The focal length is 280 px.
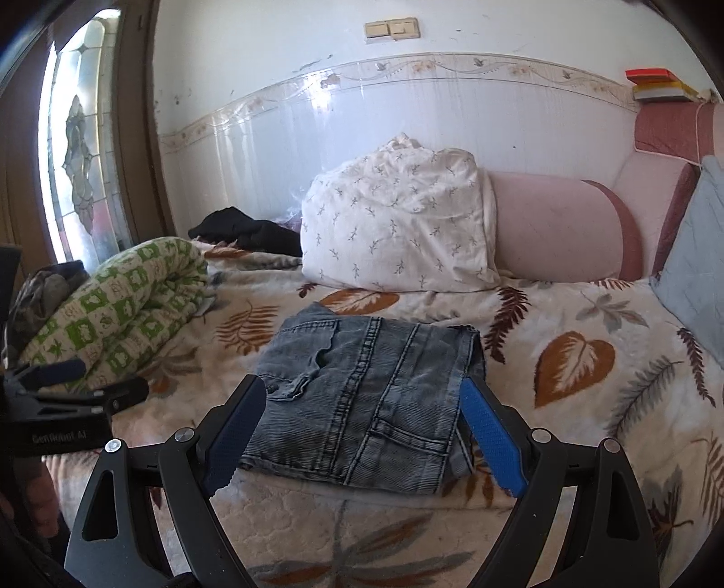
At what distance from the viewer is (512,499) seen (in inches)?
6.06

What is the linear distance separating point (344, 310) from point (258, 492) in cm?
31.6

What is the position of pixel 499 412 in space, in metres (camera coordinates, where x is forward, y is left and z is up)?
(0.083, -0.049, -0.039)

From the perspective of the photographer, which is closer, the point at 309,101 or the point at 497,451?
the point at 497,451

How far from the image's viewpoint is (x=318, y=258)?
0.52 metres

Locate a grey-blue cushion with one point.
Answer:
[696,257]

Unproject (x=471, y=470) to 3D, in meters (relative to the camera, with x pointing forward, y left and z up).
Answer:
(0.169, -0.083, -0.126)

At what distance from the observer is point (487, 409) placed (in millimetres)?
88

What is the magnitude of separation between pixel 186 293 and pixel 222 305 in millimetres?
79

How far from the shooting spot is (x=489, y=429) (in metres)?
0.08

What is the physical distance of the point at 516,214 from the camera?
1.574 feet

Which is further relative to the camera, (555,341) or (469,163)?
(469,163)

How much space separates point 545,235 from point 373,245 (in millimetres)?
357

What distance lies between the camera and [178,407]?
10.51 inches

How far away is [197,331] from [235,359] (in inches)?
5.13

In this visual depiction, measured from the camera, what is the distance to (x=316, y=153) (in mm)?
792

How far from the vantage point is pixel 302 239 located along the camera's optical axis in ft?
1.81

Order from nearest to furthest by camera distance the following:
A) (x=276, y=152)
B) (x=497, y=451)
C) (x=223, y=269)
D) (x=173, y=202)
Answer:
(x=497, y=451)
(x=223, y=269)
(x=276, y=152)
(x=173, y=202)
